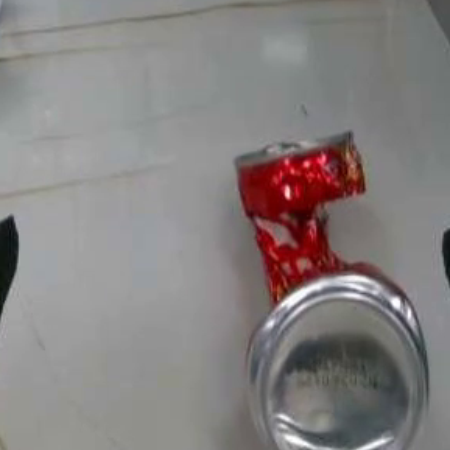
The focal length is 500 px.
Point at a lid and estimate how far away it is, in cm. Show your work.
Position in the image: (335, 357)
Opposite edges: (253, 413), (425, 358)
Size in the image = √((425 − 253)² + (413 − 358)²) = 181 px
True size ≈ 5.4 cm
Depth = focal length × true size ÷ size in the image = 500 × 5.4 ÷ 181 = 14.9 cm
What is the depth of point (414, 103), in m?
0.302
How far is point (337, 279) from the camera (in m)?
0.152
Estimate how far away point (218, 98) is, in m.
0.310
